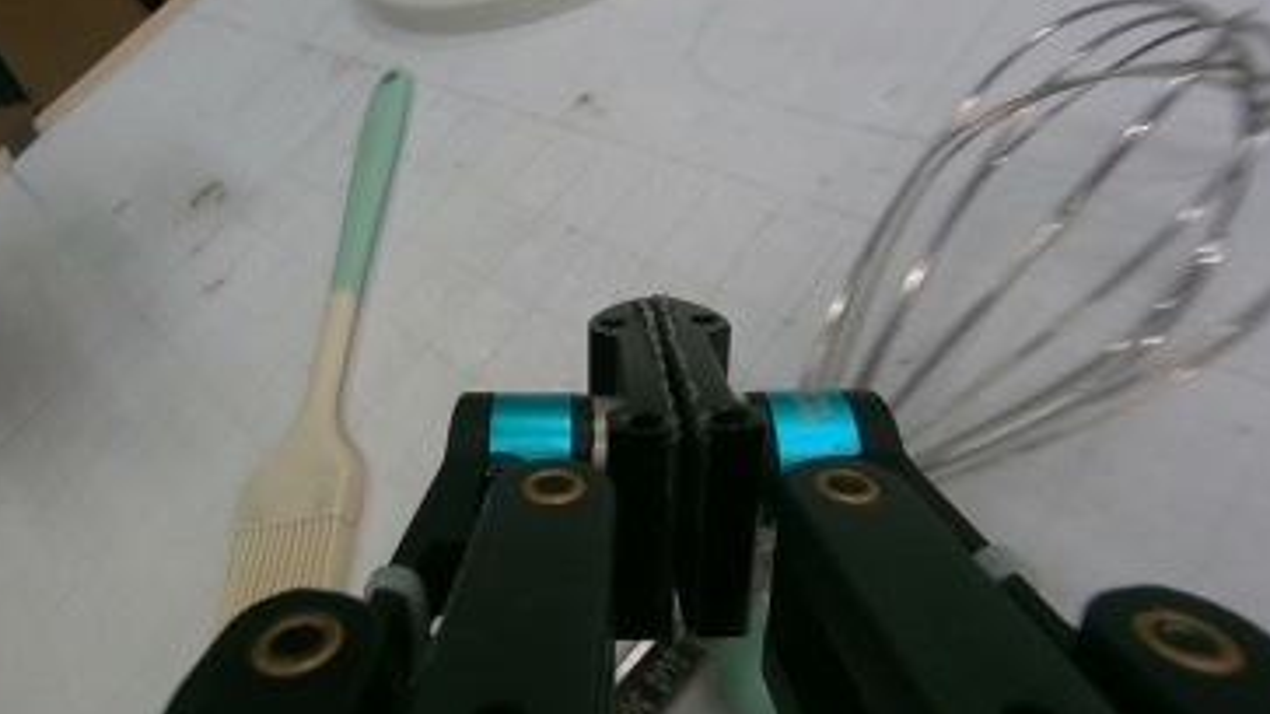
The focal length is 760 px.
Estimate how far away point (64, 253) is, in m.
0.31
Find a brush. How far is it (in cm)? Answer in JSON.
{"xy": [299, 512], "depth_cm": 17.3}
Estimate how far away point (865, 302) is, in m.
0.15
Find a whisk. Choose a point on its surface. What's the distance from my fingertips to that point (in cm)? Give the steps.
Where the fingertips would meet: pixel (635, 378), depth ≈ 11.2 cm
Whisk: pixel (1096, 215), depth ≈ 14.6 cm
Forward = object depth - fingertip depth = 14.6 - 11.2 = 3.4 cm
Right of the fingertips ≈ 9.2 cm
Down from the fingertips ≈ -2.9 cm
Total distance = √(forward² + right² + down²) = √(3.4² + 9.2² + (-2.9)²) = 10.2 cm
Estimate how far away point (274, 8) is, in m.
0.37
